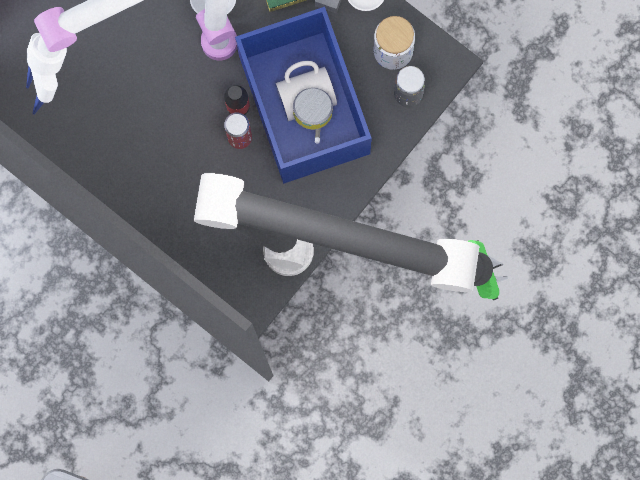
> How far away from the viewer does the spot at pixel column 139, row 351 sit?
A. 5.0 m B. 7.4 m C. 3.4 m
A
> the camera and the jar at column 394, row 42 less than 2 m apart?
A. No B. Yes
A
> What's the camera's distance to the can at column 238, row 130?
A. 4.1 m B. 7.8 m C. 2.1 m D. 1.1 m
A
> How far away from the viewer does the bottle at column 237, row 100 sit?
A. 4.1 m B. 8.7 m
A
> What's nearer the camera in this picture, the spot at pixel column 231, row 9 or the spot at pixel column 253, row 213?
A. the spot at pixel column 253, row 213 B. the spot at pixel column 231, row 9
A
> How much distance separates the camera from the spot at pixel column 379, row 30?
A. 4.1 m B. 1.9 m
A
